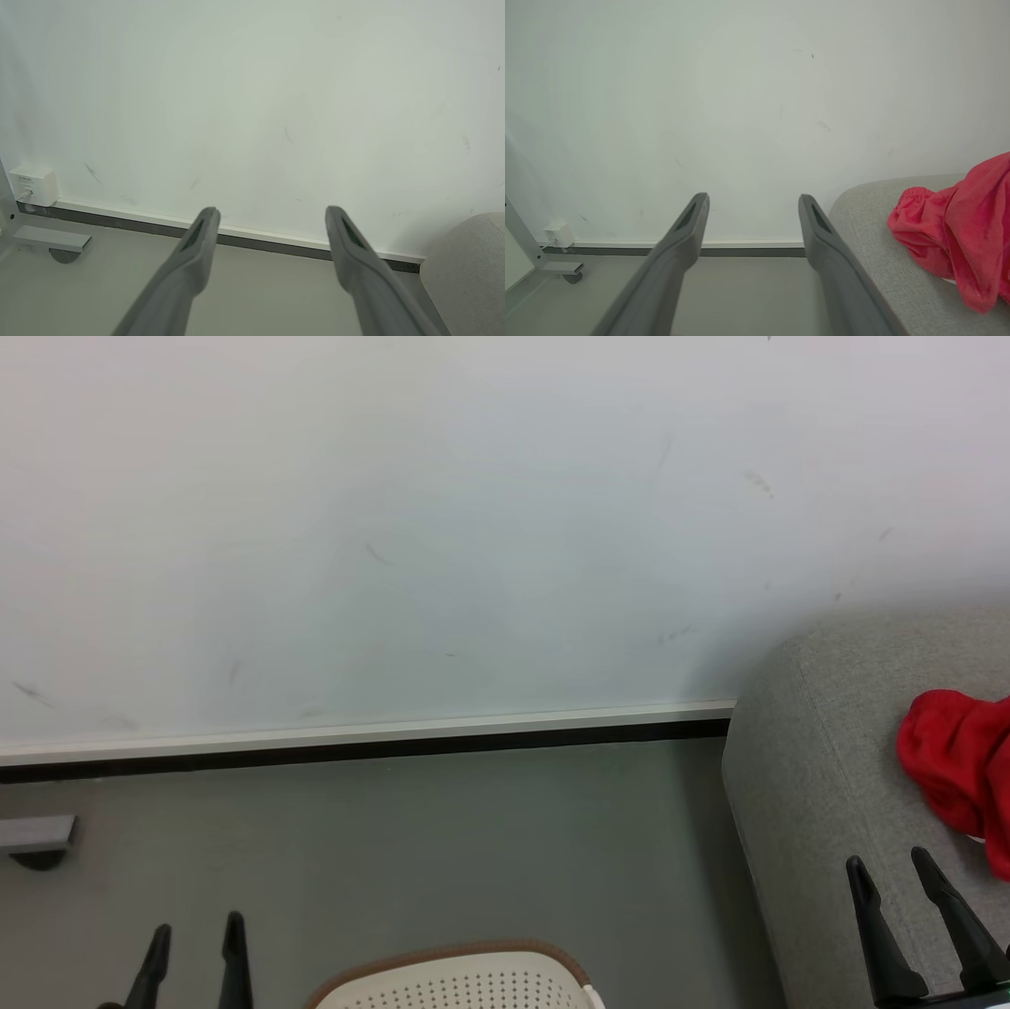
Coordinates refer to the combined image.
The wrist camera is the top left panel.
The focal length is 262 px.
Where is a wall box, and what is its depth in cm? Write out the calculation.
Location: (33, 184)
Opposite edges: (32, 204), (35, 165)
Apparent size = √((35 − 32)² + (204 − 165)²) = 39 px
Real size ≈ 10.3 cm
Depth = focal length × real size ÷ apparent size = 262 × 10.3 ÷ 39 = 69.2 cm
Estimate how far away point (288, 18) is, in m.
0.493
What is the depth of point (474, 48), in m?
0.510
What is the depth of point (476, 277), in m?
0.510
